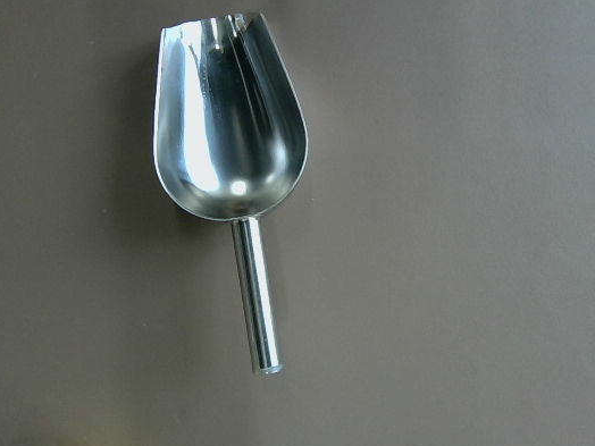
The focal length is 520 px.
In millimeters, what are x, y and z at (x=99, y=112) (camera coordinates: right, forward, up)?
(-139, 374, 78)

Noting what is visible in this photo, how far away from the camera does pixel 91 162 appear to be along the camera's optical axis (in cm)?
37.6

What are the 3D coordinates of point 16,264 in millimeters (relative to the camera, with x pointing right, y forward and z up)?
(-198, 382, -30)

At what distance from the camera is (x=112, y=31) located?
0.37 metres

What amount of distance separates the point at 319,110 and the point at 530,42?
6.09 inches

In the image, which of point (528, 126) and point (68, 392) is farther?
point (68, 392)

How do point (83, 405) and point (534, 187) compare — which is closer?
point (534, 187)

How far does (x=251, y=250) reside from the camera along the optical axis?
33.9 centimetres

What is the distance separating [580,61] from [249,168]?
0.24 m

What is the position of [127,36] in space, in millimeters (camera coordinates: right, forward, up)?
(-119, 370, 131)

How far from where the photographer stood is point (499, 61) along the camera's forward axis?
0.36 m

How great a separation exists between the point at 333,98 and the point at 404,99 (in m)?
0.05

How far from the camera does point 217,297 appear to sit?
1.233 feet

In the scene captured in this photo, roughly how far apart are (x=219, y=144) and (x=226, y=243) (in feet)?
0.24

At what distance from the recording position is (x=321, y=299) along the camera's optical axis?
372 millimetres

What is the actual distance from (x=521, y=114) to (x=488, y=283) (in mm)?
121

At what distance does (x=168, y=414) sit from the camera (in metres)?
0.38

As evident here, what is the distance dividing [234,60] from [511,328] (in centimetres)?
26.5

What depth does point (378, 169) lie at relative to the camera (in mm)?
365

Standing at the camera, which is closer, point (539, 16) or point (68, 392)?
point (539, 16)

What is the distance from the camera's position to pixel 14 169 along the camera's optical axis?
379 mm
